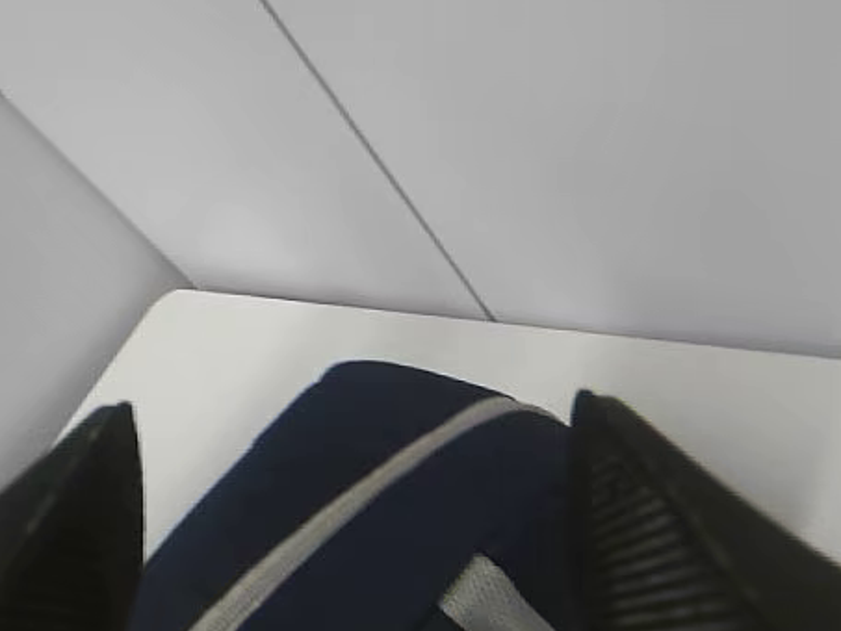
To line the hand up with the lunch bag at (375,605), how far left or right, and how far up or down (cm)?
Right by 1.0 centimetres, down by 13.8 centimetres
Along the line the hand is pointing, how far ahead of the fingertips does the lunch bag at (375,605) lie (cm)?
Around 11.6 centimetres
